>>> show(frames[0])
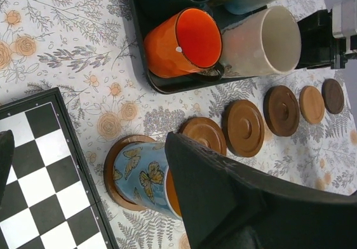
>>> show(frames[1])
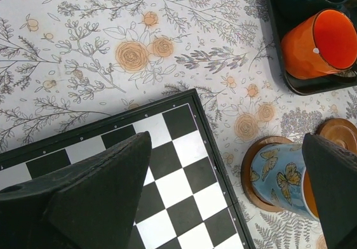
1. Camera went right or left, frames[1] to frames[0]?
right
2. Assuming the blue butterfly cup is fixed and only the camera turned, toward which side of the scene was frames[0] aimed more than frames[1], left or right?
right
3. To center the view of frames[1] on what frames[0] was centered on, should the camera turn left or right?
right
